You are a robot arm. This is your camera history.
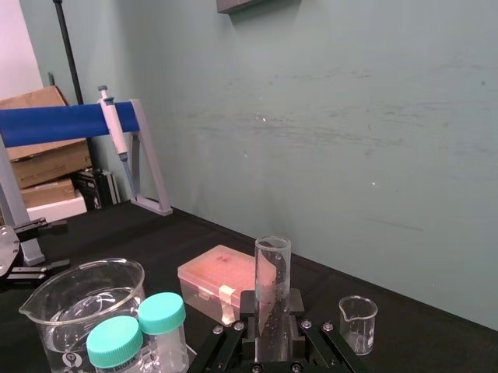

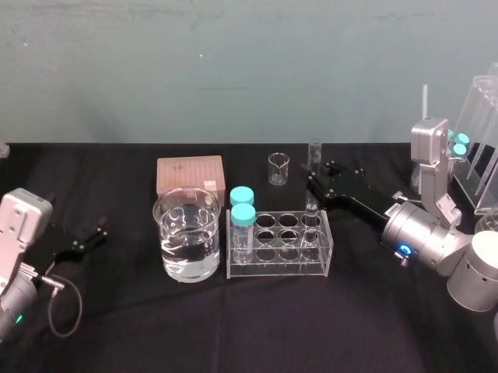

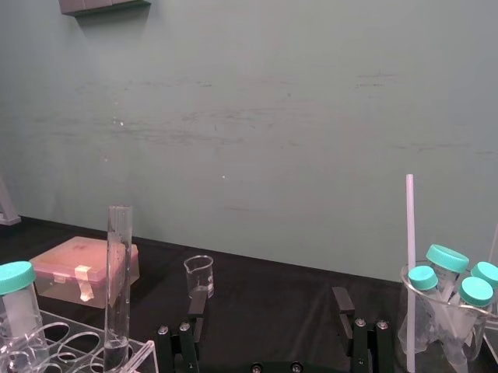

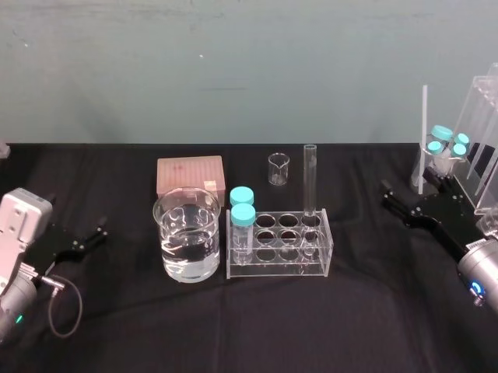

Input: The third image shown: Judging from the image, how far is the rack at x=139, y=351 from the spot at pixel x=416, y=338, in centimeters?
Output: 25 cm
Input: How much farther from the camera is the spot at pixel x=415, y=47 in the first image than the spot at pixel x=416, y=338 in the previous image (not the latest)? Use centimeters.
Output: 27 cm
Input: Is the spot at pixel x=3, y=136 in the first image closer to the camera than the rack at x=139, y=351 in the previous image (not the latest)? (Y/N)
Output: N
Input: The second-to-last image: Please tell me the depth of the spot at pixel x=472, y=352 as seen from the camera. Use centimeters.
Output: 27 cm
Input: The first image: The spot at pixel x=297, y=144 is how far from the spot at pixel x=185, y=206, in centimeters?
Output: 67 cm
